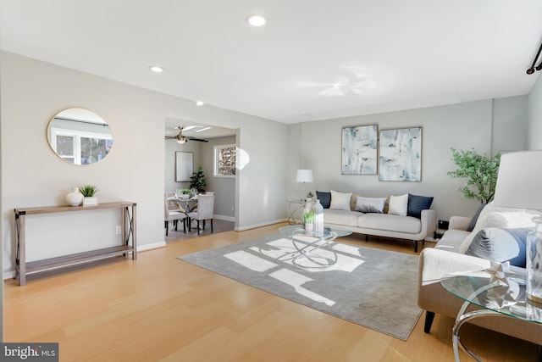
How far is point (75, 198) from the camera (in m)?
3.43
